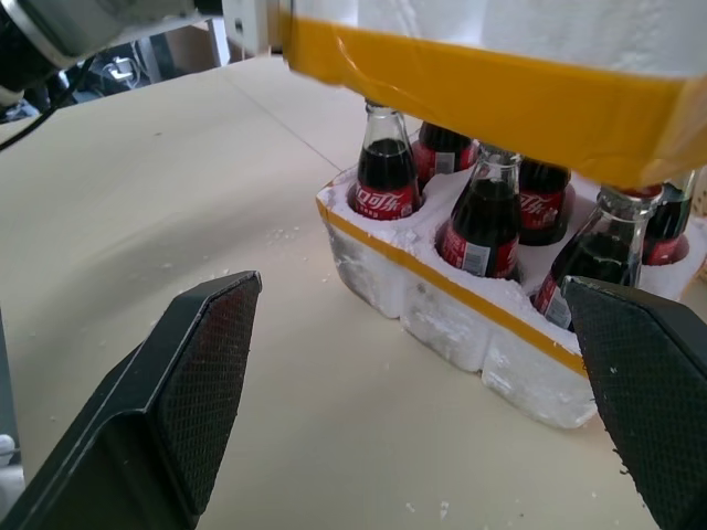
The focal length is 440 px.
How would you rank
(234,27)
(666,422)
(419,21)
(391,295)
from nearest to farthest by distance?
(666,422) → (419,21) → (234,27) → (391,295)

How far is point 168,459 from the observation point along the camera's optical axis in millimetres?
60

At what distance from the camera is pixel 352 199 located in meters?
0.373

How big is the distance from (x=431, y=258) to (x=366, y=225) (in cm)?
5.9

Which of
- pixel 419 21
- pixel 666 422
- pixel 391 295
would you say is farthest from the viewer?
pixel 391 295

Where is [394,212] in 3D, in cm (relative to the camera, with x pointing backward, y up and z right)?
(-34.5, 4.1, 3.6)

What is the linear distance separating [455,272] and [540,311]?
0.189ft

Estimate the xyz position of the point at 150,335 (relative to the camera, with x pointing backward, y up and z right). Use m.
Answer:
(-0.068, -0.011, -0.031)

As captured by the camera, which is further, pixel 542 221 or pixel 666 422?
pixel 542 221

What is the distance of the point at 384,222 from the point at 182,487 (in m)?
0.282

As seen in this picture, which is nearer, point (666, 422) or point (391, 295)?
point (666, 422)

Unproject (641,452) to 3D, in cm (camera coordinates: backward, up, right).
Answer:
(-7.3, -3.2, 5.0)

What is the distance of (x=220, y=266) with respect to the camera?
17.24 inches

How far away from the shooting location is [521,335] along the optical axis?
0.864 ft

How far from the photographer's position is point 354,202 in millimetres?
373

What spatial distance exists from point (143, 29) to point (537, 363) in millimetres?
318

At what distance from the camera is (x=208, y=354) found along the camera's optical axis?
2.80 inches

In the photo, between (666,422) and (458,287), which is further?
(458,287)

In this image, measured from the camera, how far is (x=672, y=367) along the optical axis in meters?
0.066

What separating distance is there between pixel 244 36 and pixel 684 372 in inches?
8.50

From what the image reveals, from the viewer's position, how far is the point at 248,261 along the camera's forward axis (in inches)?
17.36

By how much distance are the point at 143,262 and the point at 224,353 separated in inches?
16.44

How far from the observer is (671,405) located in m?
0.066
